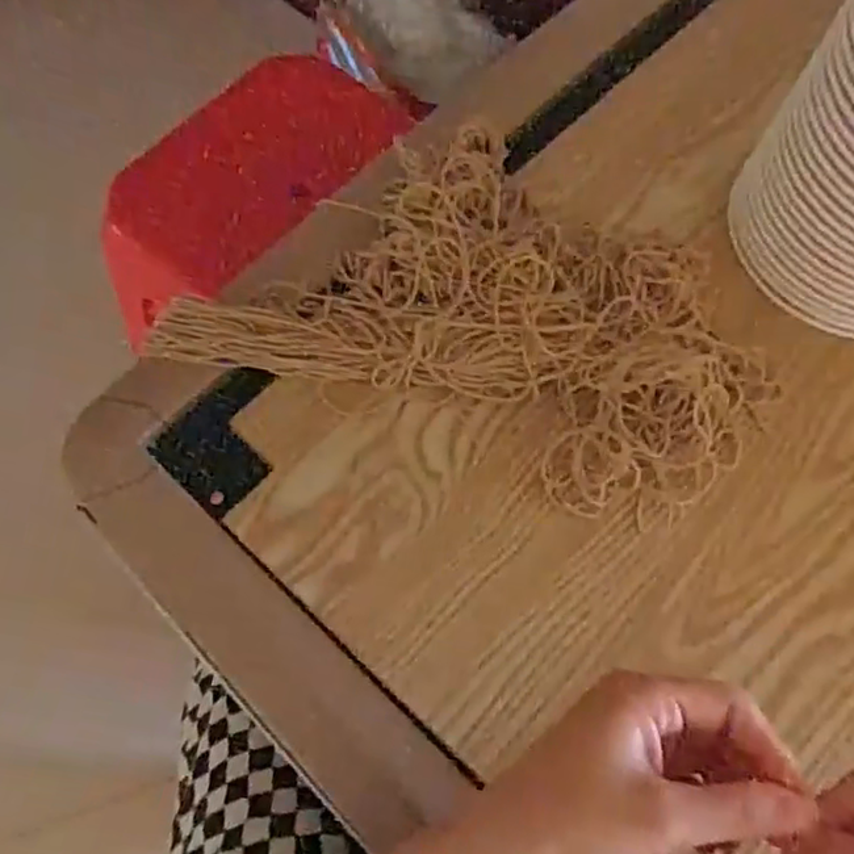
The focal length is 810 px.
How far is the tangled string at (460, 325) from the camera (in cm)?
49.0
